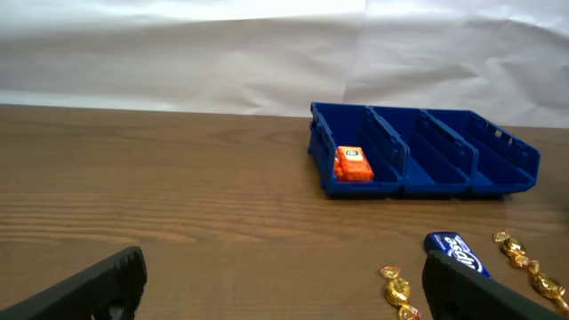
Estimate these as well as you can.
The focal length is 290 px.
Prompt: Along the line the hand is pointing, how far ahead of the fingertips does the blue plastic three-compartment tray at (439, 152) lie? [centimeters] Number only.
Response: 34.6

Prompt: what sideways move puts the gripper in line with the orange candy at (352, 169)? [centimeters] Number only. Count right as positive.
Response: +8.1

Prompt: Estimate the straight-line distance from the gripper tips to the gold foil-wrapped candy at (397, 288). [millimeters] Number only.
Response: 232

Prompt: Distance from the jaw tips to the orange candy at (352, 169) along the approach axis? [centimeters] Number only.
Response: 27.4

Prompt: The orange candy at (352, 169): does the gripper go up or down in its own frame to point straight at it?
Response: down

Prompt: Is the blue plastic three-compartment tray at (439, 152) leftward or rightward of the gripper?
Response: right

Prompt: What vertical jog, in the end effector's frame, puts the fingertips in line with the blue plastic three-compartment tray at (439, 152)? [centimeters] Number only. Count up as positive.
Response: -11.2

